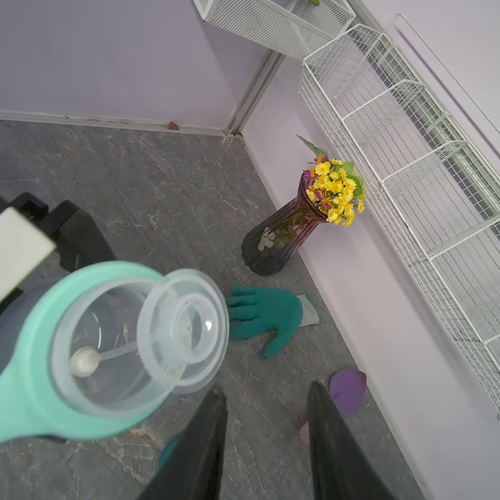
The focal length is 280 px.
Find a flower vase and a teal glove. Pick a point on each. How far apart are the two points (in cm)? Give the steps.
Flower vase: pixel (272, 242), depth ≈ 53.6 cm
Teal glove: pixel (263, 309), depth ≈ 54.4 cm
Offset in the image plane ≈ 12.3 cm
Depth offset = 54.4 - 53.6 = 0.8 cm
Distance = √(offset in the image plane² + depth offset²) = √(12.3² + 0.8²) = 12.3 cm
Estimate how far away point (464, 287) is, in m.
0.487
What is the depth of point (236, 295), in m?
0.532
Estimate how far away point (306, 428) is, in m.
0.487
